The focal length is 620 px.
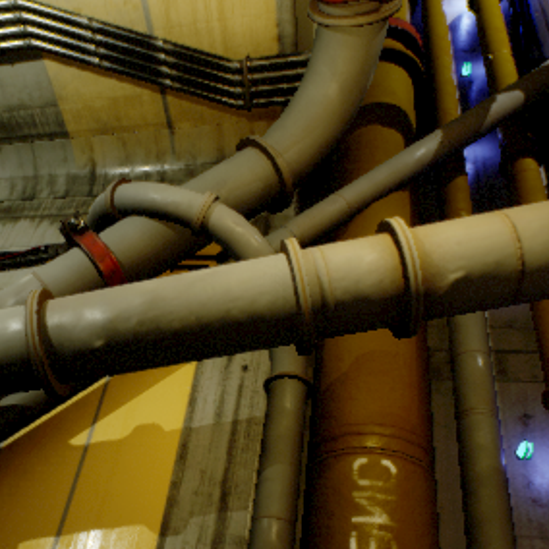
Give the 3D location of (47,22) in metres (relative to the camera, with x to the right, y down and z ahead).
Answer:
(-1.96, -2.11, 5.44)

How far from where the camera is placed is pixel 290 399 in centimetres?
392

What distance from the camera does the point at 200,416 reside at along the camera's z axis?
4.16m

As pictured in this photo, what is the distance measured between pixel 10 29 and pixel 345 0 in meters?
2.83

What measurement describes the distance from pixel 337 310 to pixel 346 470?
947 millimetres

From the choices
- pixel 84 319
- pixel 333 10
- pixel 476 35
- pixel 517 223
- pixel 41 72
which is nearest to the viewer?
pixel 84 319

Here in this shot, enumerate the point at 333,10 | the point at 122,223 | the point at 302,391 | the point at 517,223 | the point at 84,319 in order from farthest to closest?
the point at 333,10 → the point at 122,223 → the point at 302,391 → the point at 517,223 → the point at 84,319

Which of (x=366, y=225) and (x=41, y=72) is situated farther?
(x=41, y=72)

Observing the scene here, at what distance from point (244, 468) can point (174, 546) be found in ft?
2.20

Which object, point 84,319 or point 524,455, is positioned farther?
point 524,455

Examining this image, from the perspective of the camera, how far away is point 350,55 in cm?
506

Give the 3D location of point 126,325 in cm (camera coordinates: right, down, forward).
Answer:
(-79, 27, 323)

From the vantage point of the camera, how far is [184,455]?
12.9 ft

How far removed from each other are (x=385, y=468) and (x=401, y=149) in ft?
10.4

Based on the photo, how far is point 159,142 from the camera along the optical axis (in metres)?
6.25

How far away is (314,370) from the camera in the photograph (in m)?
4.53

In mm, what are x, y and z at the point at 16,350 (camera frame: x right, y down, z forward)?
(-1407, 406, 3169)

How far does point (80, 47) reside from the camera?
18.3 feet

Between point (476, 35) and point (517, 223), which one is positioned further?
point (476, 35)

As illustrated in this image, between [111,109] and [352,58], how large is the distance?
7.57 feet

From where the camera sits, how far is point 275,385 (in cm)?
402

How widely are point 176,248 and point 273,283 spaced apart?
1570 mm

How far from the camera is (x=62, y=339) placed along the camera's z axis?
3200 mm
